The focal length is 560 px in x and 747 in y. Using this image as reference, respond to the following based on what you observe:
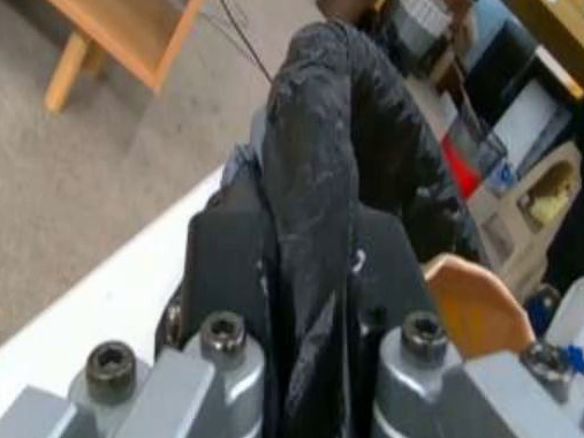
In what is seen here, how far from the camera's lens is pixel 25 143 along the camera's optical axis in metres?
0.861

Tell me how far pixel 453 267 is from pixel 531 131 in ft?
10.410

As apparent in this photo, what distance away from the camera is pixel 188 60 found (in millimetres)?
1453

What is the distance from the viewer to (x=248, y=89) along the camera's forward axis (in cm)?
161.8

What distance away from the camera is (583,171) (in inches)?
80.58

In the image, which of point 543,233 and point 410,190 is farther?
point 543,233

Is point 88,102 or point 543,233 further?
point 543,233

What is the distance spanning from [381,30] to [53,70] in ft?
7.207

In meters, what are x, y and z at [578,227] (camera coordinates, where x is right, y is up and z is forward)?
(0.970, -0.020, 2.012)

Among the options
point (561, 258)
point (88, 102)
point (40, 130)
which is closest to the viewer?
point (40, 130)

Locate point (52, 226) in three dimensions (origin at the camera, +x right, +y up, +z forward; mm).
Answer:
(-353, -8, 799)

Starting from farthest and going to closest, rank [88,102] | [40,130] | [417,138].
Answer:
[88,102] → [40,130] → [417,138]

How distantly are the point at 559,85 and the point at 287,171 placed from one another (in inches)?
131.48

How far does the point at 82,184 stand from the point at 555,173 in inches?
78.64

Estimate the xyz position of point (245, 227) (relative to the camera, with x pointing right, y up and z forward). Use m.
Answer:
(-0.009, -0.001, 0.113)

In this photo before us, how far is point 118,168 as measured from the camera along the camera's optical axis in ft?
3.237

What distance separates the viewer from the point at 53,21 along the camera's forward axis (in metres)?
1.111

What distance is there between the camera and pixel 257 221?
11.4 cm

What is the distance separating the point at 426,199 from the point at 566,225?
202.9cm

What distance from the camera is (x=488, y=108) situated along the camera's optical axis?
130.85 inches

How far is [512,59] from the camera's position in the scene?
3417 millimetres

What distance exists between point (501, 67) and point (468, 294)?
136.86 inches

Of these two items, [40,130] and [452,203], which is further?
[40,130]
